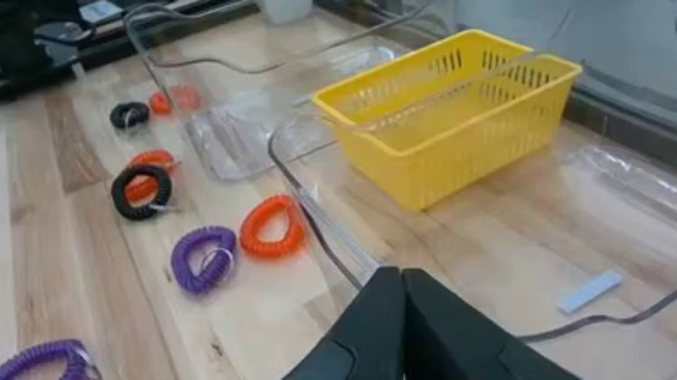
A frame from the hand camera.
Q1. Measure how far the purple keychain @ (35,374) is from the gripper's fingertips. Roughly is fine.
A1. The fingertips are 28 centimeters from the purple keychain @ (35,374).

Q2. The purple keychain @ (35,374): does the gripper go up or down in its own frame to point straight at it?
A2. To aim directly at the purple keychain @ (35,374), the end effector must shift, in its own frame, down.

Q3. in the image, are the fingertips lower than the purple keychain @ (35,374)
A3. No.

